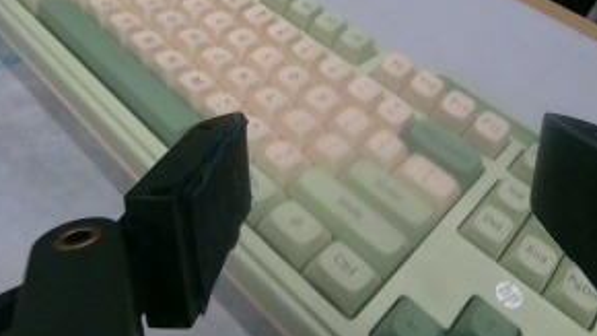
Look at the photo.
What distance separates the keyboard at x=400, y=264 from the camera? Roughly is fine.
16 cm.

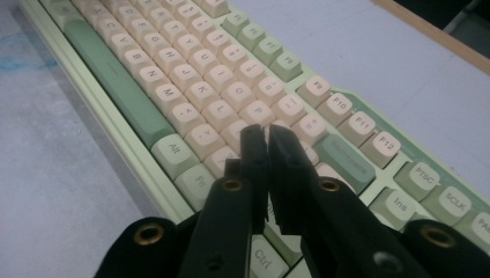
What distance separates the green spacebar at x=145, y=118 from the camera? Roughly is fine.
14 cm.

